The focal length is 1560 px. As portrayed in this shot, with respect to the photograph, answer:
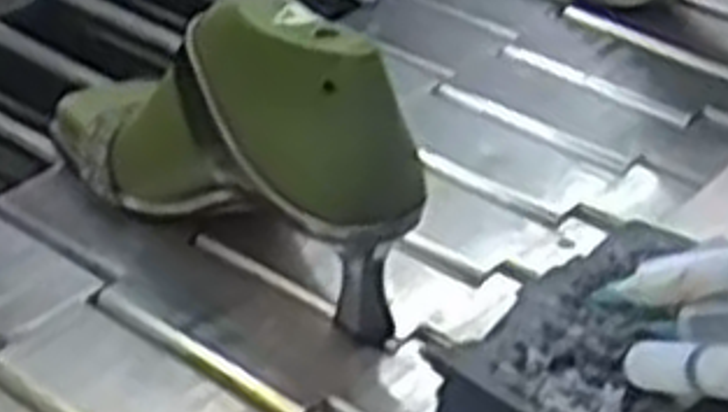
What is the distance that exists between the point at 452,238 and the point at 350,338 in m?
0.089

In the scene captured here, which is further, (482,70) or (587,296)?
(482,70)

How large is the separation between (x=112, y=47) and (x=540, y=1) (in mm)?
267

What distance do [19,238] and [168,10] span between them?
9.26 inches

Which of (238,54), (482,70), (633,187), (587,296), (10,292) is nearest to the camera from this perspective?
(587,296)

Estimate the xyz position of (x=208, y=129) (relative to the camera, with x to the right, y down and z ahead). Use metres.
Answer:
(-0.069, -0.034, 0.693)

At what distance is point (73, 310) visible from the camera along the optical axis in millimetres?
702

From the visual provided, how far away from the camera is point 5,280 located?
0.720m

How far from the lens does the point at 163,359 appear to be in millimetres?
676

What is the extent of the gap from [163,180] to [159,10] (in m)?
0.248

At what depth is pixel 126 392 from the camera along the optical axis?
2.160 ft

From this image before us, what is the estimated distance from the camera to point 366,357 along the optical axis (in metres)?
0.692

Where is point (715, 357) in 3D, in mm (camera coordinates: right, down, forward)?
(108, 46, 483)

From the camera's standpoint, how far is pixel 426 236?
0.756 metres

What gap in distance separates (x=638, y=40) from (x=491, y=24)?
8.8cm

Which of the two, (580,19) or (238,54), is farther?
(580,19)

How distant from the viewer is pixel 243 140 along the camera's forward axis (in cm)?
66.4

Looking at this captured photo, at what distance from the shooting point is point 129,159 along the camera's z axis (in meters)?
0.739

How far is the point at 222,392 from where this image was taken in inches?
25.79

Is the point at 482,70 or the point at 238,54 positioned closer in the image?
the point at 238,54

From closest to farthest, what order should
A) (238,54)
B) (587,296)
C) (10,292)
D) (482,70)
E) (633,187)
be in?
(587,296)
(238,54)
(10,292)
(633,187)
(482,70)

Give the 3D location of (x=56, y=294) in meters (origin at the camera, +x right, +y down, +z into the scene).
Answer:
(-0.140, 0.040, 0.712)

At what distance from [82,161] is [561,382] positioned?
0.320 meters
